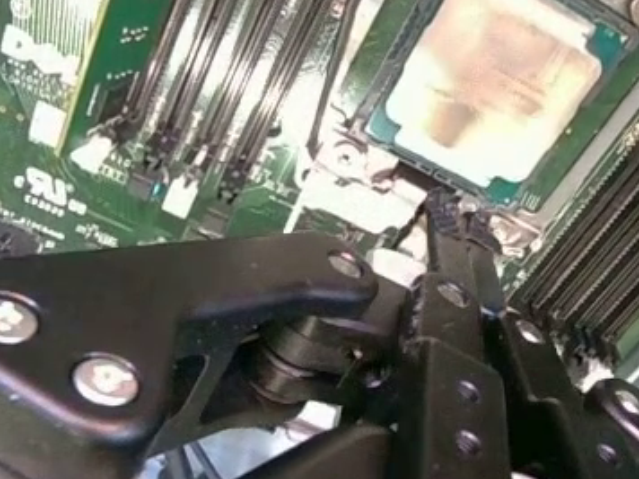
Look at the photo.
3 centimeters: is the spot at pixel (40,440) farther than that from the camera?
yes
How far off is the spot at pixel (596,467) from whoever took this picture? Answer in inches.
3 inches
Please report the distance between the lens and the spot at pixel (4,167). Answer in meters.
0.21 meters
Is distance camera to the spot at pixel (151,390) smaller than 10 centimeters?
yes
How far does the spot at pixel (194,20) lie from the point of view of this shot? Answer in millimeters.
180 millimeters
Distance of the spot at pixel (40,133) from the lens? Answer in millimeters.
204 millimeters
